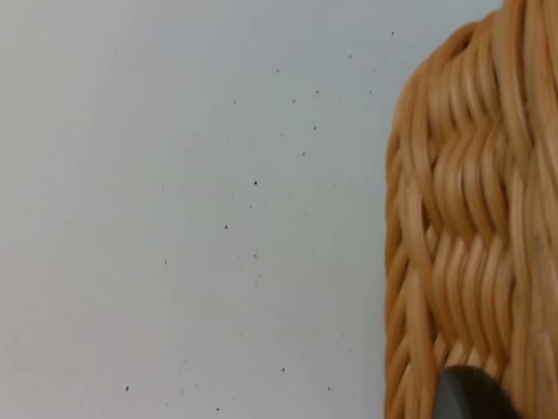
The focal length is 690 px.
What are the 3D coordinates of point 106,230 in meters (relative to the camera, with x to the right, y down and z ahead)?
(-0.060, 0.008, 0.241)

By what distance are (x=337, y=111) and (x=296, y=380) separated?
11.1cm

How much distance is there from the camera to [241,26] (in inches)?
10.96

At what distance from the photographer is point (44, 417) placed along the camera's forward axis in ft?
0.739

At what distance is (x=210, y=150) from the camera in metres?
0.262

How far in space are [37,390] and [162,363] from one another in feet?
0.141

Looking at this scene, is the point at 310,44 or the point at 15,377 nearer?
the point at 15,377

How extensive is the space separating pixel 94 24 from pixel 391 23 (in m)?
0.133

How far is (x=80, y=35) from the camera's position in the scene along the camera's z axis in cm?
24.6

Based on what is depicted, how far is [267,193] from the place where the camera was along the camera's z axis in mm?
272

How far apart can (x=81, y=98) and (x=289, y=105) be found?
0.273 feet

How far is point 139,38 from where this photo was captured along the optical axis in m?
0.257

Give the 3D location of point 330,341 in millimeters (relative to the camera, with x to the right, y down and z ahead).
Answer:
(21, 53, 278)

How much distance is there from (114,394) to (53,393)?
0.068 feet

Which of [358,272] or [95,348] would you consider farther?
[358,272]

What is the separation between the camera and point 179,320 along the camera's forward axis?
25.0cm

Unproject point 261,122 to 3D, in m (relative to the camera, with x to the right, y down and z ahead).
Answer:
(-0.007, -0.034, 0.274)

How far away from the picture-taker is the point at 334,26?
30.2 cm

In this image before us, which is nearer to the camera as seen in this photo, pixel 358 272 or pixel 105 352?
pixel 105 352

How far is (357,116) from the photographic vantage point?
0.295 metres

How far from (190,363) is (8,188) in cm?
8.8
